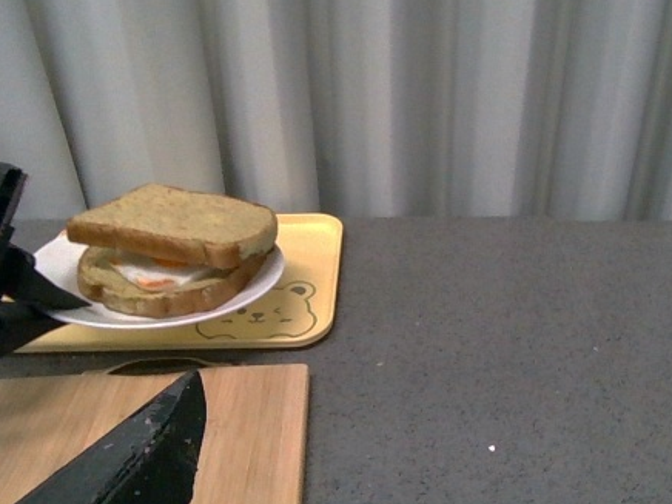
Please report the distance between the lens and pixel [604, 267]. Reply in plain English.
As far as I can tell, pixel [604, 267] is 60.7 cm from the camera.
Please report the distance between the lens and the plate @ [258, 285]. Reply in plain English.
As far as I can tell, the plate @ [258, 285] is 49.6 cm from the camera.
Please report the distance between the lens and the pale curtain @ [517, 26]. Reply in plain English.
As far as I can tell, the pale curtain @ [517, 26] is 61.1 cm from the camera.
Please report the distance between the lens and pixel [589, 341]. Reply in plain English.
As far as I can tell, pixel [589, 341] is 50.7 cm from the camera.
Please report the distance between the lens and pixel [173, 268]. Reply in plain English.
As far as I can tell, pixel [173, 268] is 50.2 cm from the camera.
